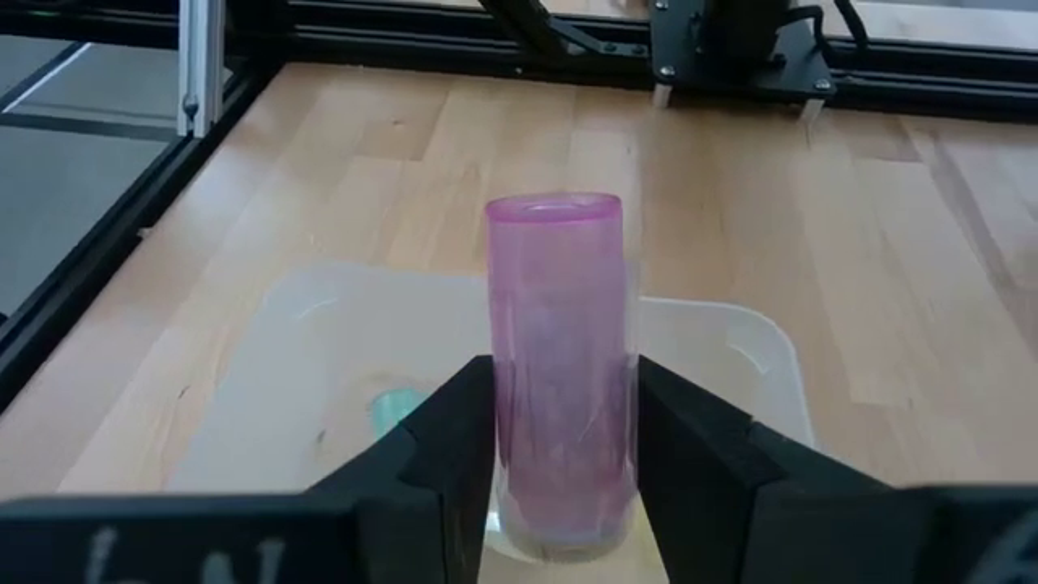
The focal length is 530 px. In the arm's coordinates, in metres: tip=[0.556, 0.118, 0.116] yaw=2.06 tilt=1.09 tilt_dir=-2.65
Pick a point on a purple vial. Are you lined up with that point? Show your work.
Purple vial: at (557, 365)
Where the gripper would land if lowered vertically: (570, 382)
Gap right in the image ~ -0.004 m
Gap up in the image ~ -0.008 m (as if seen from straight overhead; perspective puts the point's pixel above the landing spot)
Image right, in the arm's axes = (cos(yaw), sin(yaw)) = (cos(2.06), sin(2.06)) = (-0.470, 0.883)
Image up, in the arm's axes = (-sin(yaw), cos(yaw)) = (-0.883, -0.470)
Move = gap right * image right + gap up * image up = -0.004 * (-0.470, 0.883) + (-0.008) * (-0.883, -0.470) = (0.009, 0.000) m
New position = tip + move = (0.556, 0.118) + (0.009, 0.000) = (0.565, 0.118) m
Distance to move = sqrt(0.009**2 + 0.000**2) = 0.009 m
Lined up (within 0.02 m)? 0.009 < 0.02, so yes
